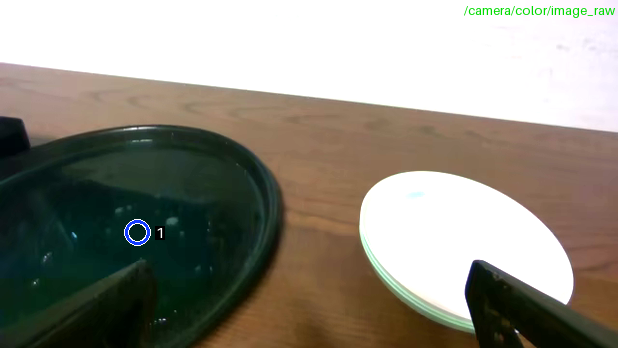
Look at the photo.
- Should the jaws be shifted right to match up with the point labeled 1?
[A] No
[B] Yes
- [A]
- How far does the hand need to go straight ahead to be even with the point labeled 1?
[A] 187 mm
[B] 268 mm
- [A]
